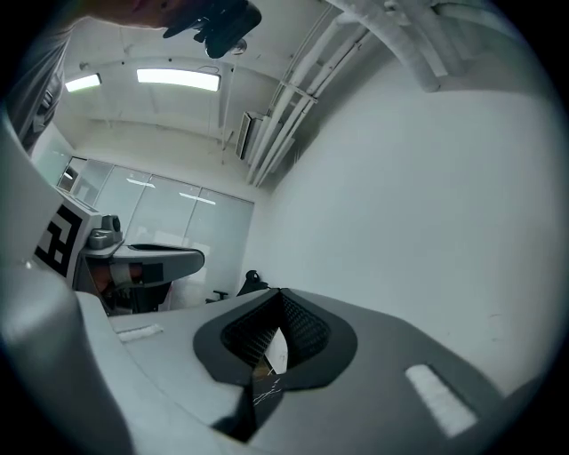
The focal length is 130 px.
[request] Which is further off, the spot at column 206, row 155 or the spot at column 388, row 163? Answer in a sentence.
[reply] Out of the spot at column 206, row 155 and the spot at column 388, row 163, the one further from the camera is the spot at column 206, row 155.
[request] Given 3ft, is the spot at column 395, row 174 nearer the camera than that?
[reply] Yes
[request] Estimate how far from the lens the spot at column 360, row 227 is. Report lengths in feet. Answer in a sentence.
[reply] In camera coordinates, the spot at column 360, row 227 has a depth of 2.1ft.
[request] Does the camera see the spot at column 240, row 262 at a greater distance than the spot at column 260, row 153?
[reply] Yes
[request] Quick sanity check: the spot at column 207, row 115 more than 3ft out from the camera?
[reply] Yes
